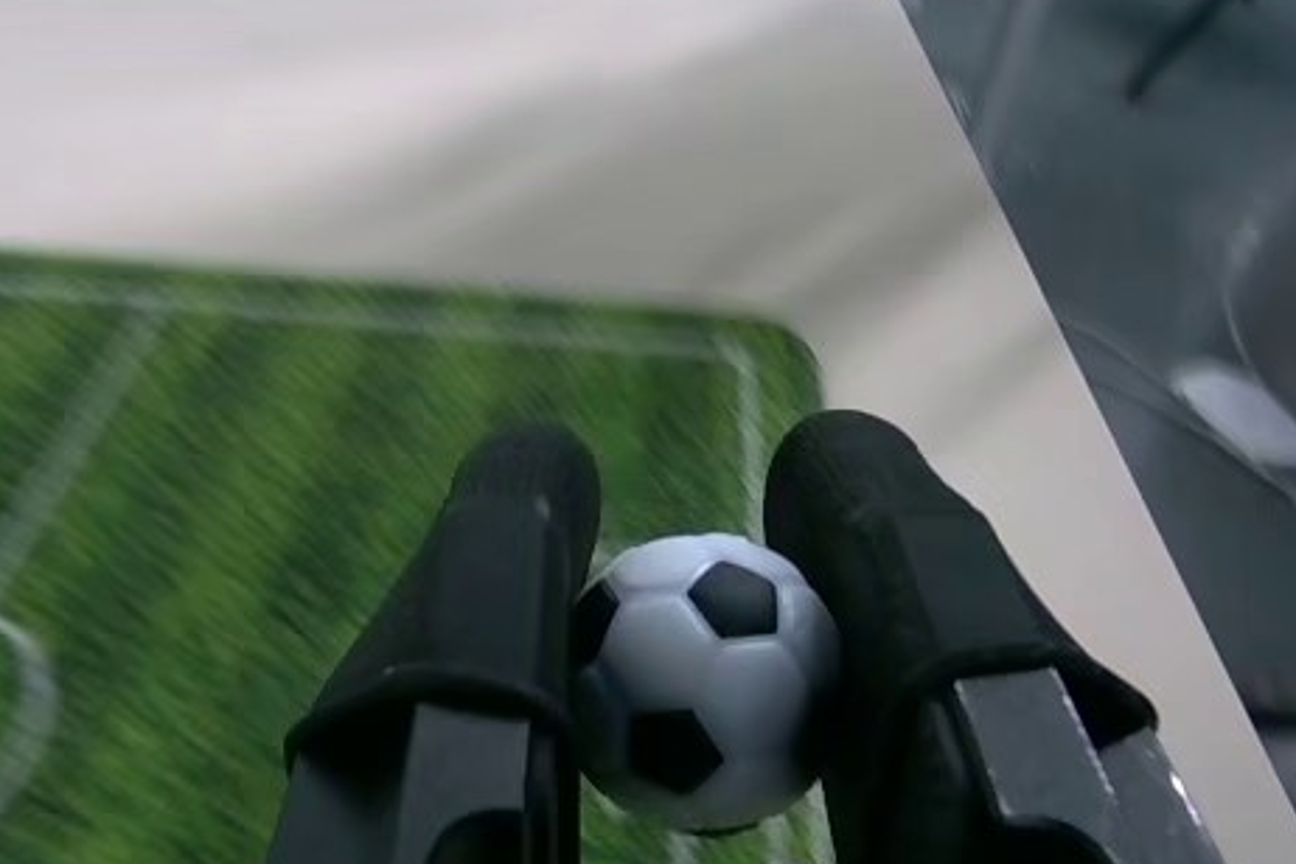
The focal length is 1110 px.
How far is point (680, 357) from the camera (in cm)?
18.4
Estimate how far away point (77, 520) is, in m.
0.15
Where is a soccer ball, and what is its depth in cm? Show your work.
Position in the image: (705, 646)
Opposite edges: (705, 537), (705, 831)
Size in the image = 831 - 537 = 294 px
True size ≈ 2.1 cm
Depth = focal length · true size / size in the image = 1110 · 2.1 / 294 = 7.9 cm
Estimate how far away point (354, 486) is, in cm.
15.8
